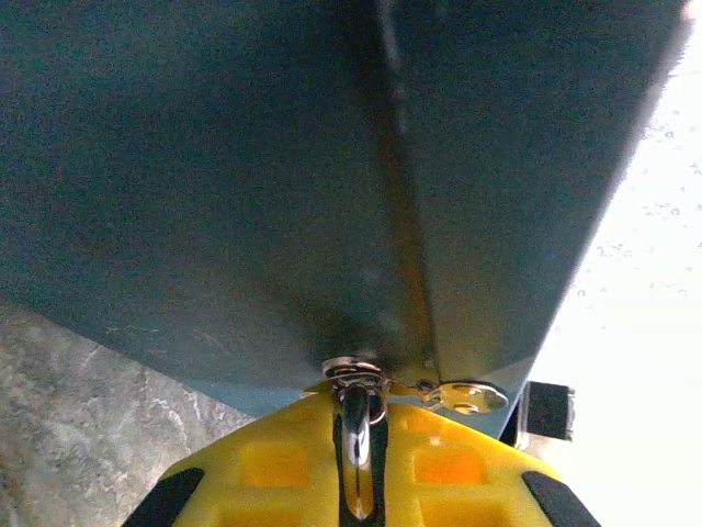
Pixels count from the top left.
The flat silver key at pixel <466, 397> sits 0.096 meters from the camera.
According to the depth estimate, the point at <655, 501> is 0.544 meters from the camera.
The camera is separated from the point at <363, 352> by 0.081 meters.
